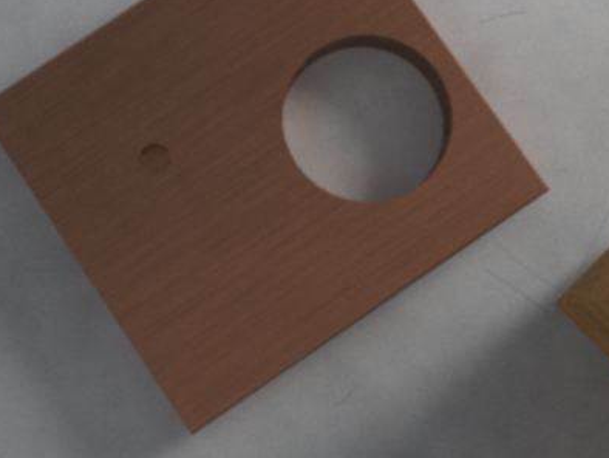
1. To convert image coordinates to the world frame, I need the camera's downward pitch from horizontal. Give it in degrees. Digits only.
84
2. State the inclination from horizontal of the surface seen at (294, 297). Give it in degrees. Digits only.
0
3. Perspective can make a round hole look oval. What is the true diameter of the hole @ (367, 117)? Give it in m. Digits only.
0.04
